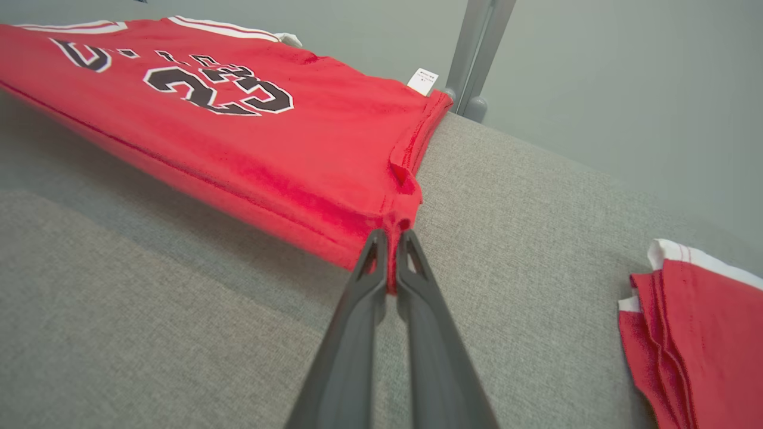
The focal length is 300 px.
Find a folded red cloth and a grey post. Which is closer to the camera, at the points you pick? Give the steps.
Folded red cloth: at (703, 333), depth: about 15.2 cm
Grey post: at (471, 47), depth: about 53.6 cm
Comparison: 15.2 < 53.6
Answer: folded red cloth
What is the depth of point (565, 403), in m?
0.149
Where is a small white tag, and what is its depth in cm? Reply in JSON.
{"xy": [422, 80], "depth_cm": 34.2}
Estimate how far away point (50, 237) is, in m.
0.173
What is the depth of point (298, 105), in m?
0.254
